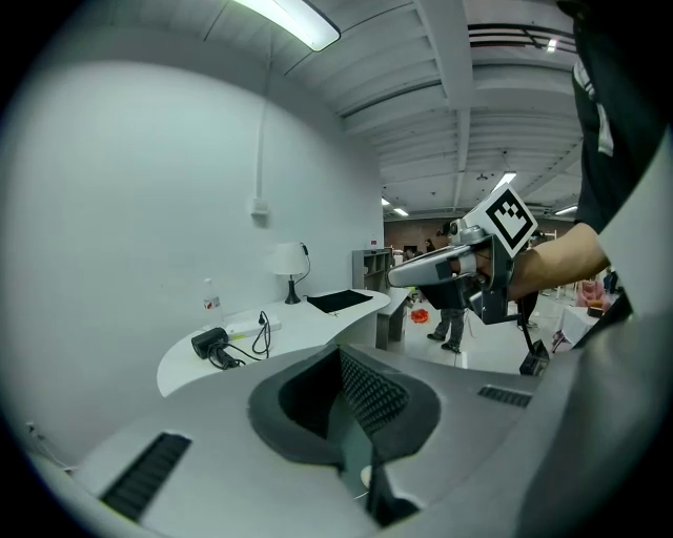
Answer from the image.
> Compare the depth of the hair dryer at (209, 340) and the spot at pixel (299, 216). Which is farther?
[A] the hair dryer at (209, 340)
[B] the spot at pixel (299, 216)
[B]
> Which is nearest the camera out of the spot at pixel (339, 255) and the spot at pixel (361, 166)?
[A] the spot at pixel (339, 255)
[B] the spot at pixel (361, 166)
[A]
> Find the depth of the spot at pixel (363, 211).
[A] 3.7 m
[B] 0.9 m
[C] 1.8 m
[C]
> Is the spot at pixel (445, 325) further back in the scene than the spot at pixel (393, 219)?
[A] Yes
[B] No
[B]
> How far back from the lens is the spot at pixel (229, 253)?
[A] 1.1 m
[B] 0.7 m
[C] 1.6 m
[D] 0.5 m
[B]
